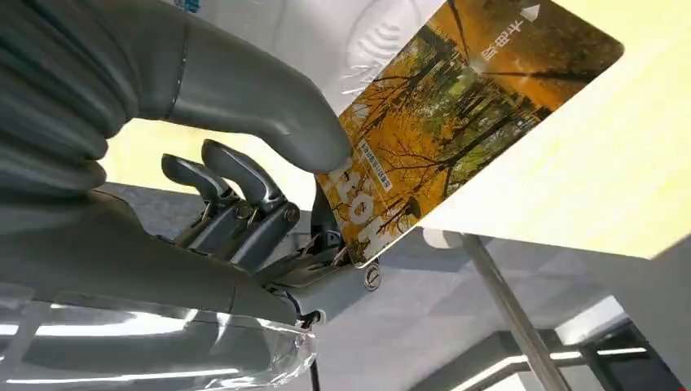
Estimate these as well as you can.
Tell me which of the point at (508, 303) and the point at (567, 326) sits nearer to the lens.
Closer: the point at (508, 303)
How far is the point at (639, 309) from me, looking through this camera?
I'd estimate 0.76 metres.
Which has the larger distance to the camera, the point at (673, 261) or the point at (489, 265)?
That's the point at (489, 265).
